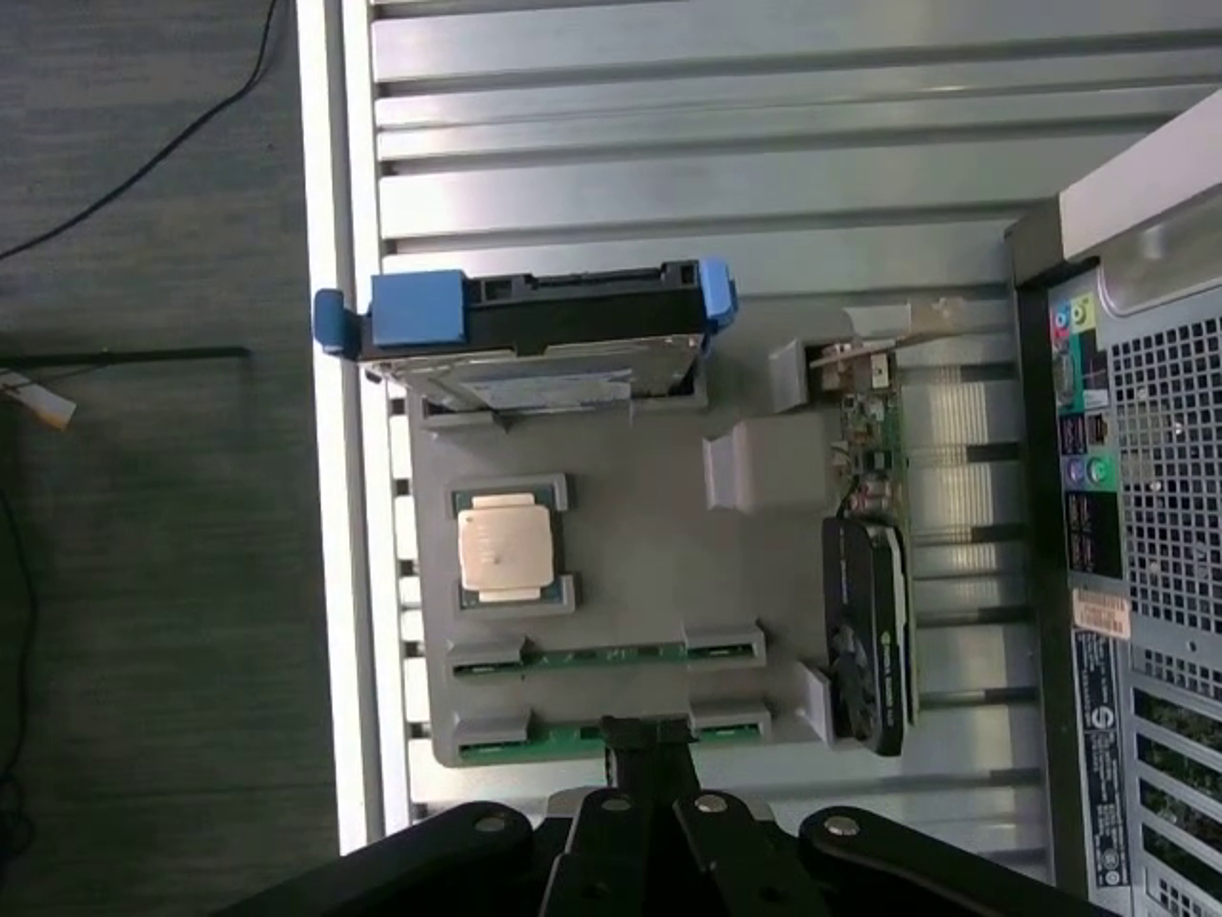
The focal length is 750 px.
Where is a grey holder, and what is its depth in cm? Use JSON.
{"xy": [762, 470], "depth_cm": 22.4}
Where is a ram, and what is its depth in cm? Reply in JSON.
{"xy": [602, 658], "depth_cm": 34.9}
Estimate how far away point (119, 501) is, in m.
1.228
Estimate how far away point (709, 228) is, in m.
0.372
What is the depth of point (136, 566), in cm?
122.2
